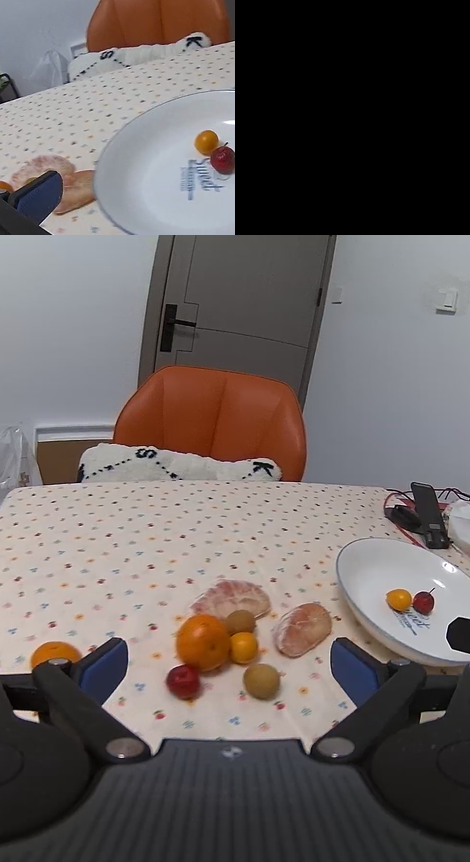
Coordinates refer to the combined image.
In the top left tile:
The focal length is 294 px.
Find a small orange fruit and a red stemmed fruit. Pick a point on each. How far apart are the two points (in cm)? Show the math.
Small orange fruit: at (205, 141), depth ≈ 28.7 cm
Red stemmed fruit: at (223, 159), depth ≈ 26.3 cm
Gap in the image plane ≈ 2.0 cm
Depth gap = 28.7 - 26.3 = 2.4 cm
Total distance = sqrt(gap in the image plane^2 + depth gap^2) = sqrt(2.0^2 + 2.4^2) = 3.1 cm
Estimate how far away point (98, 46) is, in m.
0.914
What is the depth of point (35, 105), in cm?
56.4
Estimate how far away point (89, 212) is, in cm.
27.6
